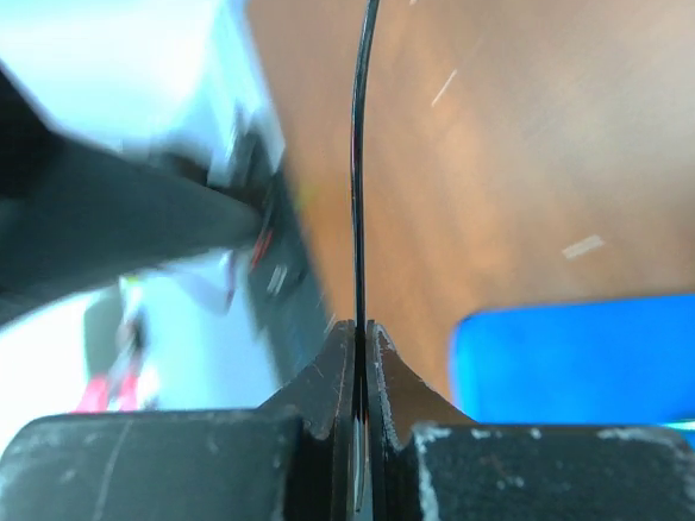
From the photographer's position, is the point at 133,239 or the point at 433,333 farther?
the point at 433,333

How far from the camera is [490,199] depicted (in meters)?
0.303

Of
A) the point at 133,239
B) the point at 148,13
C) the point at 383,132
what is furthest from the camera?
the point at 148,13

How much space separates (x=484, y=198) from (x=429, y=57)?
120 millimetres

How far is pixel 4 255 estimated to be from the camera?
0.138 meters

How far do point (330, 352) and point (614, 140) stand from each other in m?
0.215

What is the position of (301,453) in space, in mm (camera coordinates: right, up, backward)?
(-4, -16, -39)

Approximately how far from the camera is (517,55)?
29.1cm

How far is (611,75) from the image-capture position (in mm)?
247

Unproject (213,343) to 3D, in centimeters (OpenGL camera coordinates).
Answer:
(-17.5, -10.9, -61.8)

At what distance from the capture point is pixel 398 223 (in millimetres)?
368

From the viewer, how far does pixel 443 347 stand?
33.0cm

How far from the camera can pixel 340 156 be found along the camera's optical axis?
0.426 meters

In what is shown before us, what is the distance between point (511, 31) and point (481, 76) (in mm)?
31

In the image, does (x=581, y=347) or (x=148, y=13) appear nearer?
(x=581, y=347)

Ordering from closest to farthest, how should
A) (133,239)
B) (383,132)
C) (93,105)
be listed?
(133,239) → (383,132) → (93,105)

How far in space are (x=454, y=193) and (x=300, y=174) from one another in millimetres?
196

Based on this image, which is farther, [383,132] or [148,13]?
[148,13]

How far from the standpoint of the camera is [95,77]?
64.9cm

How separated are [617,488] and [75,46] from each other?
2.411ft

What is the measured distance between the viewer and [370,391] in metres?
0.090

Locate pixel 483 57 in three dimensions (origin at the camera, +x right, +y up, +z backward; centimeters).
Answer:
(9.1, 13.5, -31.1)

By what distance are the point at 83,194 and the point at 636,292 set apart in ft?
0.816
